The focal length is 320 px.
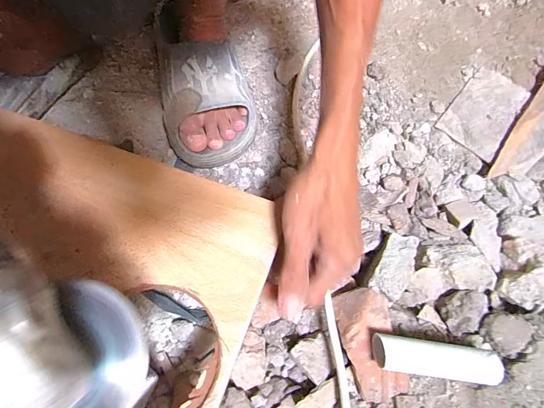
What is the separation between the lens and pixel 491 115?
0.481 meters

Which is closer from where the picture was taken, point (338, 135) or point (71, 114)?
point (338, 135)

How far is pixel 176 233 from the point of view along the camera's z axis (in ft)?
0.997

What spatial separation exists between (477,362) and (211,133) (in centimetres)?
39.3

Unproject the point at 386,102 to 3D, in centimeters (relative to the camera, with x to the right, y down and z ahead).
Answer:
(17.7, -15.6, 48.7)

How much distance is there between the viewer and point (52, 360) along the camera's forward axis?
0.142m

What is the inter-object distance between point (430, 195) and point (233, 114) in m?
0.289

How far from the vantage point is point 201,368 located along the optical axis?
34.0 cm

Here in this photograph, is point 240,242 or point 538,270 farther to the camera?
point 538,270

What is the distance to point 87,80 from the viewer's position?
485 millimetres

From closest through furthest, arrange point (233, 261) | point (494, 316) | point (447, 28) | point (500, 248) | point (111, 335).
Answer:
point (111, 335), point (233, 261), point (494, 316), point (500, 248), point (447, 28)

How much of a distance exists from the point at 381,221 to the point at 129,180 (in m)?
0.304

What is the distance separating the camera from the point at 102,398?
18.8cm

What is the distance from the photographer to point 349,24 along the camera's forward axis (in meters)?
0.272

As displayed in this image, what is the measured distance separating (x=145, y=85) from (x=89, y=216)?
280 millimetres

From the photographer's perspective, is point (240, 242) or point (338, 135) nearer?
point (338, 135)

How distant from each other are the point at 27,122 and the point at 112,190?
0.128 meters

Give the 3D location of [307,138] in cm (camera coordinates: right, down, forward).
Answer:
(5.0, -9.3, 44.9)

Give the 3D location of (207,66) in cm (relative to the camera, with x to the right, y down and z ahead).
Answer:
(-8.4, -17.8, 41.1)

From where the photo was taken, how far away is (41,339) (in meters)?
0.141

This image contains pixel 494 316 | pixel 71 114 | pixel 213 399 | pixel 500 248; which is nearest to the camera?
pixel 213 399

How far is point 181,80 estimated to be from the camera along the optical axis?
406 mm

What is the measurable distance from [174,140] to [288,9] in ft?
1.171
